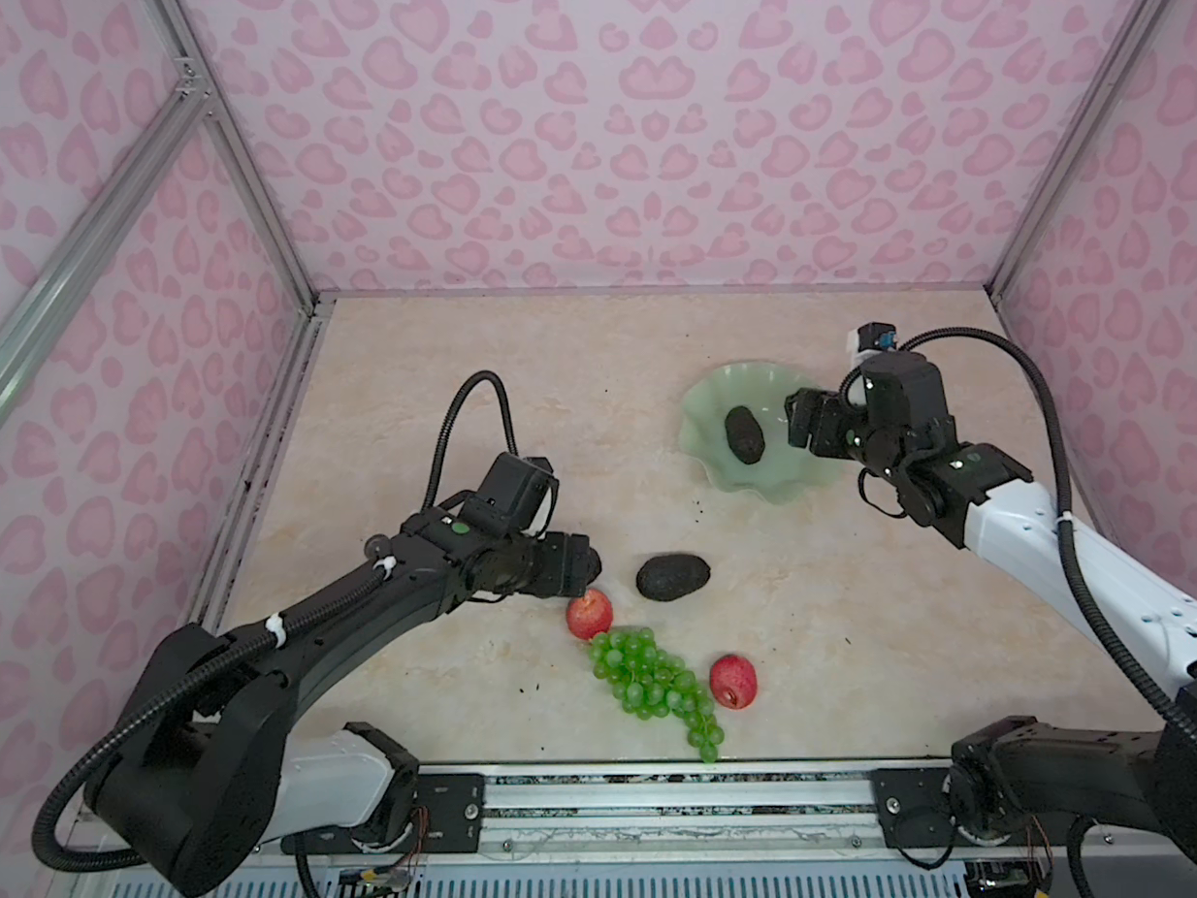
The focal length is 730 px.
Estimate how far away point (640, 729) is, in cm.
80.1
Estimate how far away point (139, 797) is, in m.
0.422
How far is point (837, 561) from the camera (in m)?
0.928
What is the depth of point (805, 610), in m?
0.888
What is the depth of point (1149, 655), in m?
0.451
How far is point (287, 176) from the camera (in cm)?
109.2
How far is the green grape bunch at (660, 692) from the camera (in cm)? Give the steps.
Edges: (603, 632), (716, 752)
True size ~ 17.2 cm
Size in the image = sqrt((716 - 603)**2 + (752 - 632)**2) = 165 px
Distance from the camera = focal length * true size / size in the image = 730 * 17.2 / 165 = 76.1 cm
